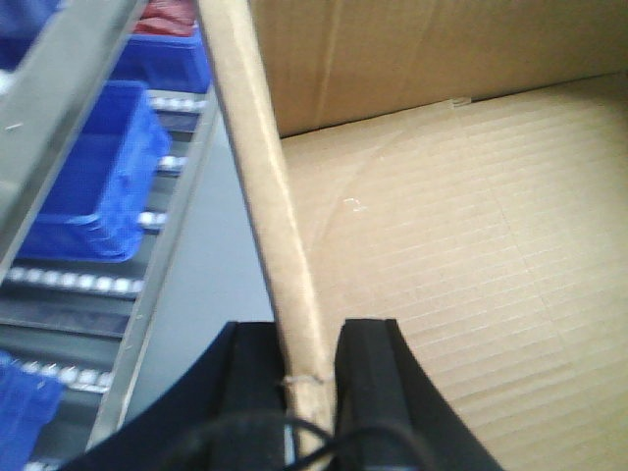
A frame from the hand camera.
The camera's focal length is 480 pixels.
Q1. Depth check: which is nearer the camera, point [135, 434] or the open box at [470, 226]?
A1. point [135, 434]

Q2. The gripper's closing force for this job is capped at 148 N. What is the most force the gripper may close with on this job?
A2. 148 N

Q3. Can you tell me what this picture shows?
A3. A close-up view shows dark gripper fingers at the edge of an open cardboard box, with blue plastic bins on a roller conveyor beside it.

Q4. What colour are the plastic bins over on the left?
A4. Blue

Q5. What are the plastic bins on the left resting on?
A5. They are resting on a conveyor with rollers.

